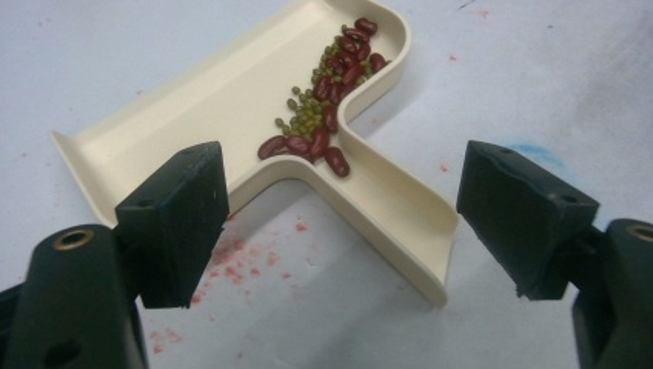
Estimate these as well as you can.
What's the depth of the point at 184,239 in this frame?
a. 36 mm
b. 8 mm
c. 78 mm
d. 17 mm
c
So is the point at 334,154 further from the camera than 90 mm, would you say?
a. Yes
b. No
a
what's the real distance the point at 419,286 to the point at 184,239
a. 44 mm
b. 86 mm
b
